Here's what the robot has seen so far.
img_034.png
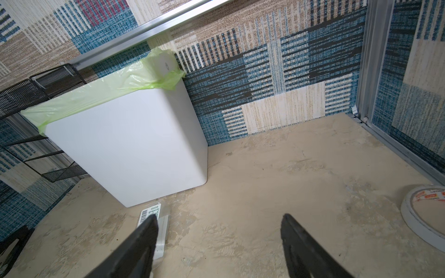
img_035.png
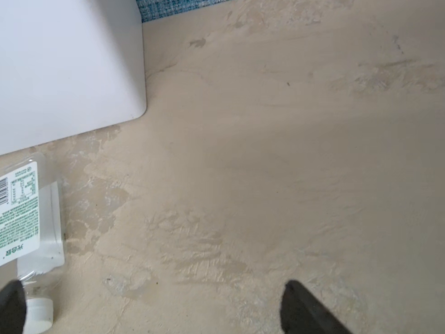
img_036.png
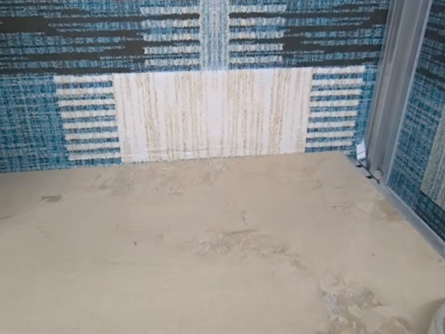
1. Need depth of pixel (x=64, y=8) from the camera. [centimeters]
43.2 centimetres.
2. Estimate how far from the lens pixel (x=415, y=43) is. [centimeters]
46.4 centimetres.
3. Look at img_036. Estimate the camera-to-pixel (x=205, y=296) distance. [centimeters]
29.3 centimetres.
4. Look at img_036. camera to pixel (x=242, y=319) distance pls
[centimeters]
27.5 centimetres.
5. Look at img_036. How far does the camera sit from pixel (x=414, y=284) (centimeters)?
30.8 centimetres.
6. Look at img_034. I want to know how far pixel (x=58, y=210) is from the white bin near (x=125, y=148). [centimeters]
51.8 centimetres.
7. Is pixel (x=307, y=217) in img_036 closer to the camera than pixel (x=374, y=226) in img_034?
No.
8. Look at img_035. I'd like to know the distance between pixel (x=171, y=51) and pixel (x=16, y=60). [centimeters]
20.3 centimetres.
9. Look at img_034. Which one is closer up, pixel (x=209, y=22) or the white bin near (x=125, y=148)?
The white bin near (x=125, y=148).
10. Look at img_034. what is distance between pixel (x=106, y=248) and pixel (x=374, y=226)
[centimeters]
56.1 centimetres.
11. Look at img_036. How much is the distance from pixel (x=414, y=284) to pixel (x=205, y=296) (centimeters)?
17.1 centimetres.
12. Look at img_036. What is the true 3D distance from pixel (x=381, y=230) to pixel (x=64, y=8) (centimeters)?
40.5 centimetres.
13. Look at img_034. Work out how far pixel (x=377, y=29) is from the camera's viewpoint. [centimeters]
36.6 centimetres.
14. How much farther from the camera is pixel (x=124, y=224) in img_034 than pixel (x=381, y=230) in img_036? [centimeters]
5.6 centimetres.
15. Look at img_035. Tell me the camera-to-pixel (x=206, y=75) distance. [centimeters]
36.7 centimetres.
